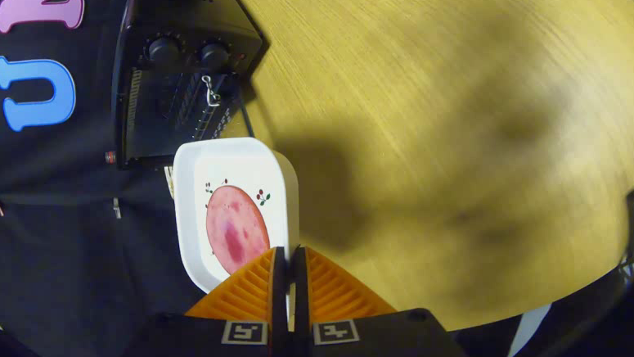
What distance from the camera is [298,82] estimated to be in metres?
0.300

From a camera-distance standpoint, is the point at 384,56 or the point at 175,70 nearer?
the point at 384,56

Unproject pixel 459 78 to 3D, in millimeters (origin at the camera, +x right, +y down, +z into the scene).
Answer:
(117, -87, 179)

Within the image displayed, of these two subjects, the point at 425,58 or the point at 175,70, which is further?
the point at 175,70

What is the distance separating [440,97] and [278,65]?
0.215m

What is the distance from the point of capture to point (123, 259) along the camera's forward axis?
2.456ft

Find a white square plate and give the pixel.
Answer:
(243, 164)

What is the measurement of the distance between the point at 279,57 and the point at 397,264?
1.045ft

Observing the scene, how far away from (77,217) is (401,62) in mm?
1148

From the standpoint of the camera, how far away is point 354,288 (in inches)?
4.37

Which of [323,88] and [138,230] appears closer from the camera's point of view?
[323,88]

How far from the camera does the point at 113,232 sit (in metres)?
0.779

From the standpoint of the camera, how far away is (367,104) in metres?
0.247

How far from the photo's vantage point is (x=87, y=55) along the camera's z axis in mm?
466

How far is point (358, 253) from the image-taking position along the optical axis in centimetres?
30.5

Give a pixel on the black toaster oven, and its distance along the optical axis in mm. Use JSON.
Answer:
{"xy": [175, 74], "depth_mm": 280}

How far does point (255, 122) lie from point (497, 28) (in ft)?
1.110

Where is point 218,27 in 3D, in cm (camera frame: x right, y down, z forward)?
(-11.6, -20.5, 25.7)

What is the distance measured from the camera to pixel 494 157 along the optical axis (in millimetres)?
179
